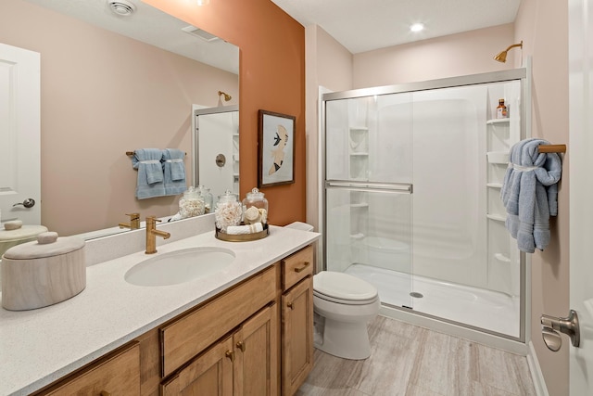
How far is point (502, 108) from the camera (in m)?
2.561
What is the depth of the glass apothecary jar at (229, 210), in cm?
170.7
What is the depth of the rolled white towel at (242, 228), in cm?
166.1
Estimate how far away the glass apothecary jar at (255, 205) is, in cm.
185.4
